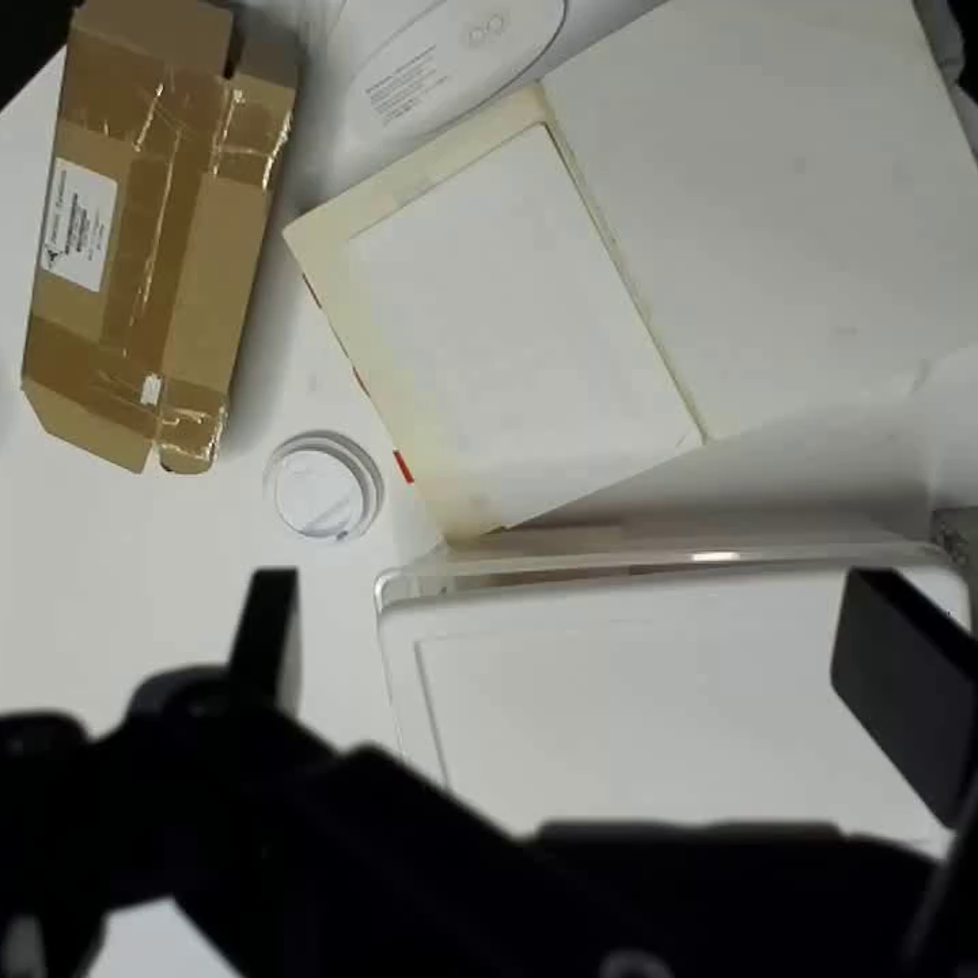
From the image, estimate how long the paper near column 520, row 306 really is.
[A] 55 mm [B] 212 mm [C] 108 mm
B

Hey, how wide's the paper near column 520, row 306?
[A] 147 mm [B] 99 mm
A

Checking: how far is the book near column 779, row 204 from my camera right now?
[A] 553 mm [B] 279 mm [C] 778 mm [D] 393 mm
A

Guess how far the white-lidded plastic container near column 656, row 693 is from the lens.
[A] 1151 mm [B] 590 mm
B

